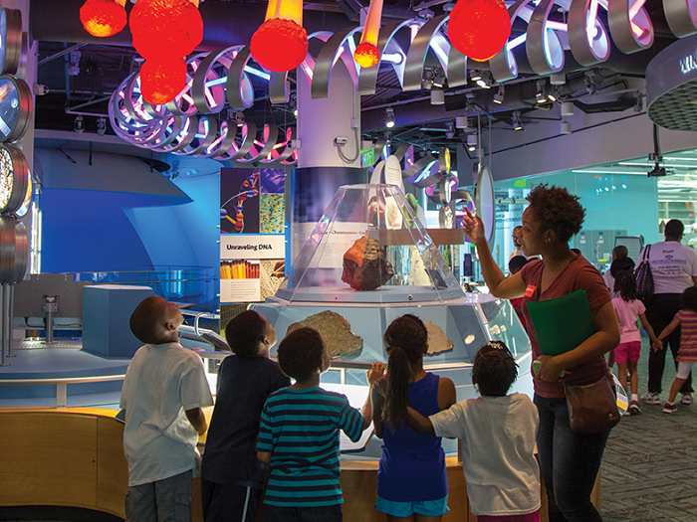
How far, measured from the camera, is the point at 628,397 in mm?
5766

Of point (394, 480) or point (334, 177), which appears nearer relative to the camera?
point (394, 480)

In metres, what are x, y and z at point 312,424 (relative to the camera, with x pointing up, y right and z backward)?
(-0.57, -0.13, -2.06)

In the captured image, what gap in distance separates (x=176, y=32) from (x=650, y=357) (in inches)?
207

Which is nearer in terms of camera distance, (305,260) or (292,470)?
(292,470)

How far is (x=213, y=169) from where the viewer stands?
18922 millimetres

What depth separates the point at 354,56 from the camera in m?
3.29

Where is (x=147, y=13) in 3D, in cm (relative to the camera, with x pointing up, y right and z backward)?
(94, -76, -222)

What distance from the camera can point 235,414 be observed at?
2266 millimetres

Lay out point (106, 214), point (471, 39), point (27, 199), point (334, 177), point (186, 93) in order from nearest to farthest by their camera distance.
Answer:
point (471, 39) → point (27, 199) → point (334, 177) → point (186, 93) → point (106, 214)

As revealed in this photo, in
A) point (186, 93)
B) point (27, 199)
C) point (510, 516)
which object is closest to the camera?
point (510, 516)

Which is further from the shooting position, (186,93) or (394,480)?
(186,93)

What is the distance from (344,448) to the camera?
8.18ft

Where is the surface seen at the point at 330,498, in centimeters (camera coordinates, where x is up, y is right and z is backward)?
(-83, -6, -205)

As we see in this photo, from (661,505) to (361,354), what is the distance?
79.3 inches

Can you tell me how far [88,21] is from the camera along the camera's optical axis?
238cm

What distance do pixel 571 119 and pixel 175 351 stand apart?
12218 mm

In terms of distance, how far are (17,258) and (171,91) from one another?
1986 millimetres

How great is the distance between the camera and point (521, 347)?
11.0 ft

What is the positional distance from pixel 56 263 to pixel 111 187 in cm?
467

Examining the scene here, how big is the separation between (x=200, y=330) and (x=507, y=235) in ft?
44.8

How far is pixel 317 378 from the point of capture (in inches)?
84.2

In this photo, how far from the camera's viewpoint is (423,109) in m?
11.7
